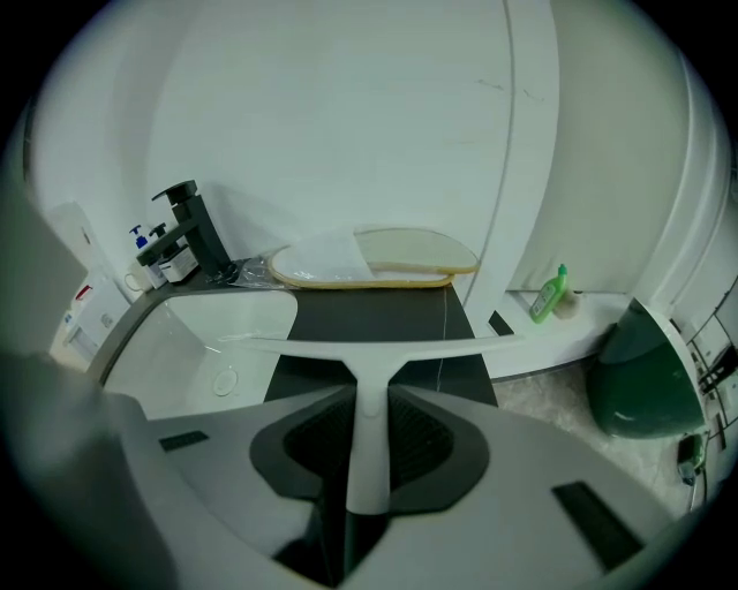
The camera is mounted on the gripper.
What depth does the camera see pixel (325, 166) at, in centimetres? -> 22.2 cm
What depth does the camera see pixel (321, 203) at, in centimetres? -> 25.7 cm
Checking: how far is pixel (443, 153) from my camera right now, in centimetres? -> 19.9 cm
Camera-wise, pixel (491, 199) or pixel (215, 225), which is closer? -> pixel (491, 199)
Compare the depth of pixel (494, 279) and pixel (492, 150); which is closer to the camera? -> pixel (492, 150)
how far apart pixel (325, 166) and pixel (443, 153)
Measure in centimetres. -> 17.4 cm
